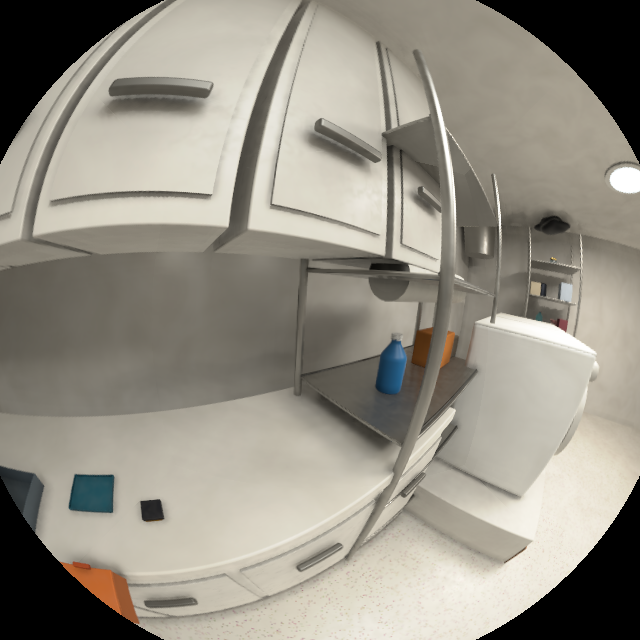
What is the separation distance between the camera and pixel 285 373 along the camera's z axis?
125.8 cm

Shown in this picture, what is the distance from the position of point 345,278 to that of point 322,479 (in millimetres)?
1187

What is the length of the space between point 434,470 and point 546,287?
3033 millimetres

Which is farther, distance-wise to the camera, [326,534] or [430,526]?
[430,526]

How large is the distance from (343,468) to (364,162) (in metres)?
0.778

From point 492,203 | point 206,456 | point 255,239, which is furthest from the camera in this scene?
point 492,203

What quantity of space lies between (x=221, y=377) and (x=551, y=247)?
4469mm

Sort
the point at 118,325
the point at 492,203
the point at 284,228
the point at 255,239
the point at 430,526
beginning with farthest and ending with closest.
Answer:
the point at 492,203, the point at 430,526, the point at 118,325, the point at 255,239, the point at 284,228

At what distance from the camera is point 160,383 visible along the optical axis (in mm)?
817

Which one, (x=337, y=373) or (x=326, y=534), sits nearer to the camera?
(x=326, y=534)

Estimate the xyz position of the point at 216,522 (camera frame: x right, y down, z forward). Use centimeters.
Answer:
(-21.5, 42.1, 26.5)

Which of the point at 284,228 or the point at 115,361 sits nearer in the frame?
the point at 284,228

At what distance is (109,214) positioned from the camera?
168mm

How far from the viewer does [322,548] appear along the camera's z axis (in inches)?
15.06

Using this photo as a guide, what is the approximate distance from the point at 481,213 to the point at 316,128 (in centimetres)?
97.7

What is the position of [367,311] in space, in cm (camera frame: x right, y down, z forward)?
(35.9, -6.4, 159.6)

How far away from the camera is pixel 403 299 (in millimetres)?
667

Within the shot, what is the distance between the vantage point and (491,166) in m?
1.207

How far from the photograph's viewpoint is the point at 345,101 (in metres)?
0.332

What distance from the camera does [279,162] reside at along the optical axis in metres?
0.297

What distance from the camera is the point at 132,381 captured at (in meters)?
0.722

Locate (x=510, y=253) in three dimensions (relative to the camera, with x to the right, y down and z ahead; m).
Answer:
(3.161, -1.103, 2.443)

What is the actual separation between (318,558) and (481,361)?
3.763 feet
